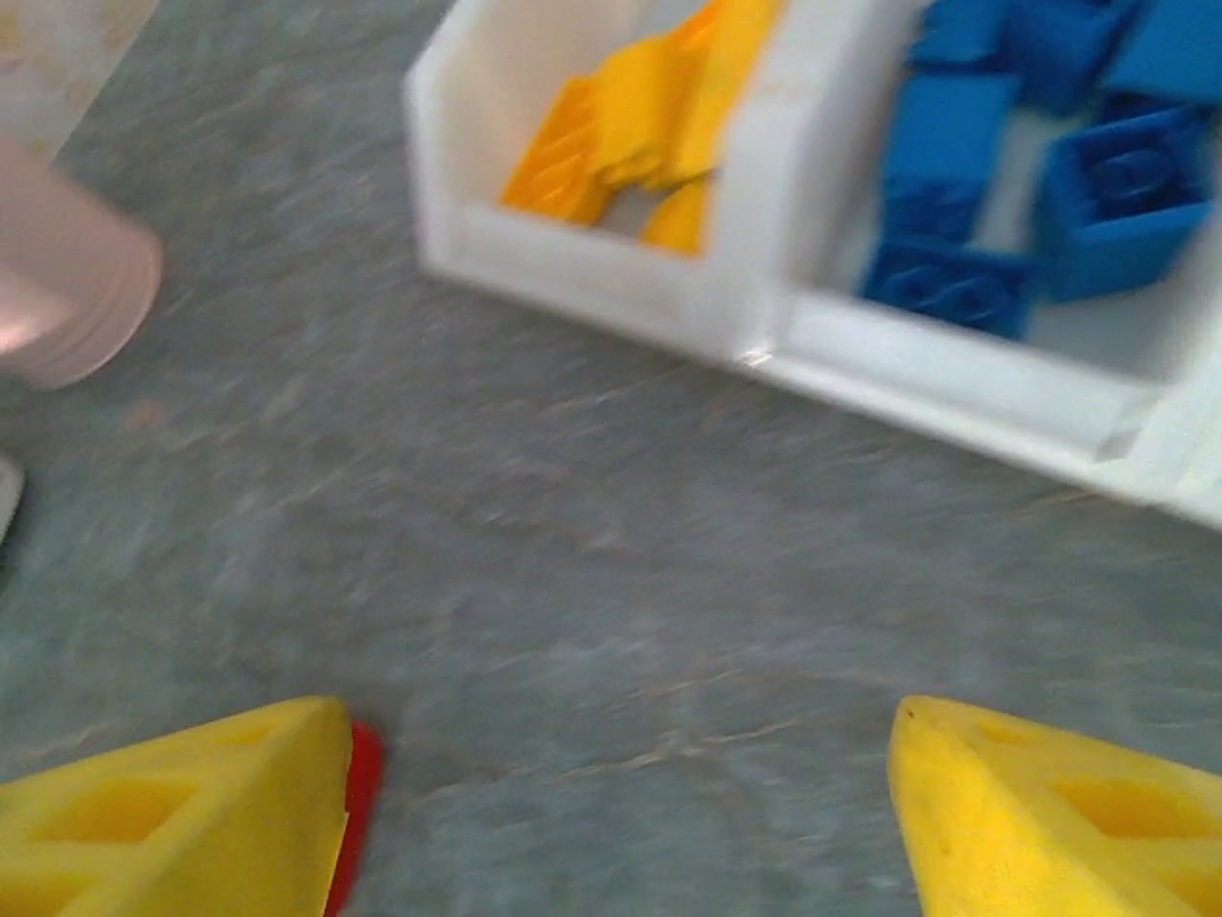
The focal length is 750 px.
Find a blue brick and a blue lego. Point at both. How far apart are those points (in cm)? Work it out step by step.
Blue brick: pixel (965, 287), depth ~ 22.0 cm
Blue lego: pixel (1127, 199), depth ~ 19.6 cm
Gap across the image ~ 3.7 cm
Depth gap = 22.0 - 19.6 = 2.4 cm
Distance = sqrt(gap across the image**2 + depth gap**2) = sqrt(3.7**2 + 2.4**2) = 4.4 cm
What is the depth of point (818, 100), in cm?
19.1
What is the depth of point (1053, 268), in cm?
21.6
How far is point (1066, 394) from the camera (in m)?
0.18
